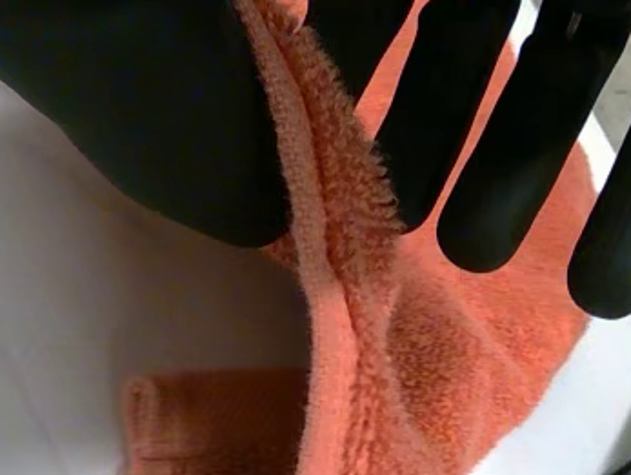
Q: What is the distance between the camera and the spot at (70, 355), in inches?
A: about 5.3 in
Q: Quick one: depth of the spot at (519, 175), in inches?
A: about 5.1 in
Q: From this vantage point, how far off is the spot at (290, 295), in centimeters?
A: about 18.4 cm
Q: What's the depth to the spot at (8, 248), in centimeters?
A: about 13.7 cm
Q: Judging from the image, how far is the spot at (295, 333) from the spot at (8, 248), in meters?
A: about 0.069 m
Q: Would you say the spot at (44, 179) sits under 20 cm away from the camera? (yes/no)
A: yes
